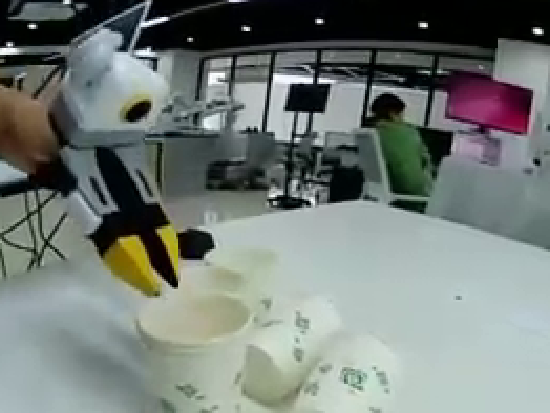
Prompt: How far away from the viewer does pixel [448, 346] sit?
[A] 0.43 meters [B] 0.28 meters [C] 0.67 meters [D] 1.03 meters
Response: [A]

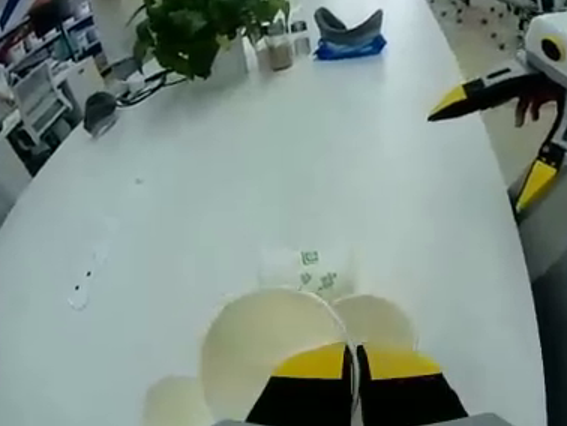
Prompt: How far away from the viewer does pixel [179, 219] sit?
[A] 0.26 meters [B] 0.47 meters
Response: [B]

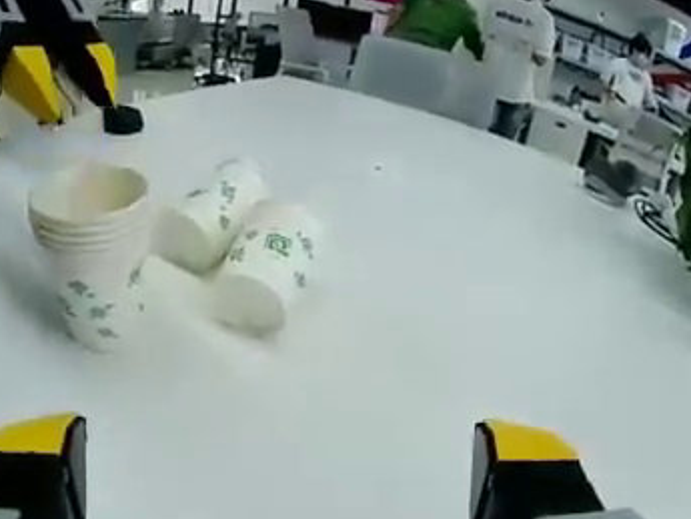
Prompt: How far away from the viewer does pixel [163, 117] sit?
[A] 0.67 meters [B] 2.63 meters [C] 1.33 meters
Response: [A]

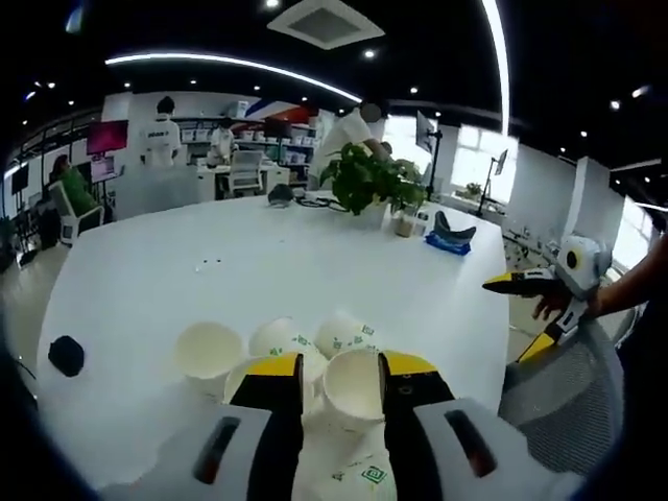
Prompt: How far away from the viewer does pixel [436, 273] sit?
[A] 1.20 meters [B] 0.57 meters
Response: [B]

